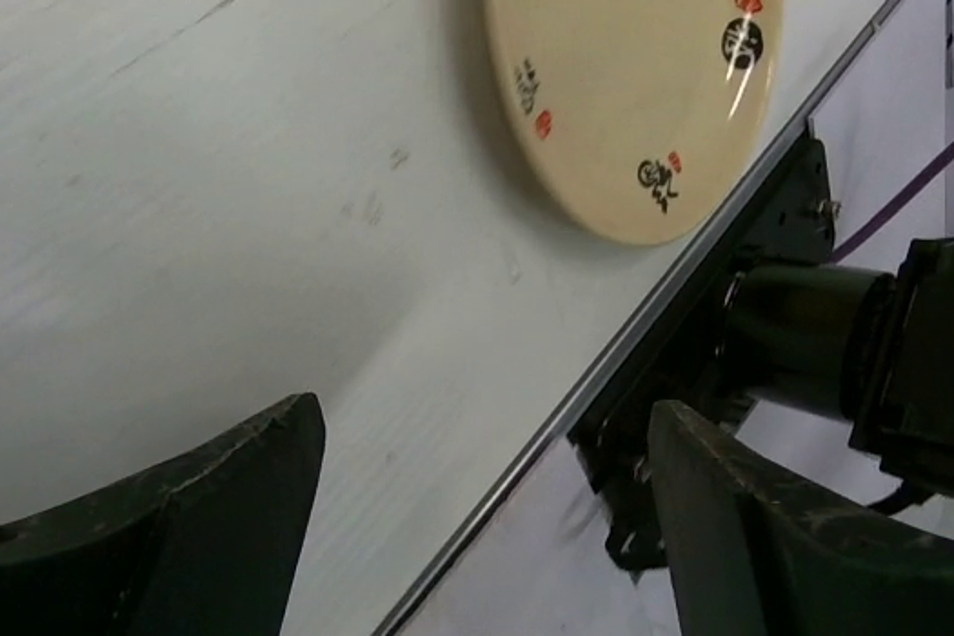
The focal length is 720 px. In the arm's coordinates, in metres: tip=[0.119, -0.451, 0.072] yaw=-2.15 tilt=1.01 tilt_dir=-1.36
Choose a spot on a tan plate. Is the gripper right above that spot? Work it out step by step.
Tan plate: pixel (636, 0)
Going straight down, the gripper lands at: (343, 369)
Offset right in the picture ≈ 0.115 m
Offset up in the picture ≈ 0.104 m
Picture right, in the arm's axes = (cos(yaw), sin(yaw)) = (cos(-2.15), sin(-2.15)) = (-0.547, -0.837)
Picture up, in the arm's axes = (-sin(yaw), cos(yaw)) = (0.837, -0.547)
Move = offset right · picture right + offset up · picture up = 0.115 · (-0.547, -0.837) + 0.104 · (0.837, -0.547) = (0.024, -0.153) m
Target = tip + move = (0.119, -0.451) + (0.024, -0.153) = (0.143, -0.604) m
Length of the move = √(0.024² + (-0.153)²) = 0.155 m
Lined up (within 0.02 m)? 0.155 ≥ 0.02, so no
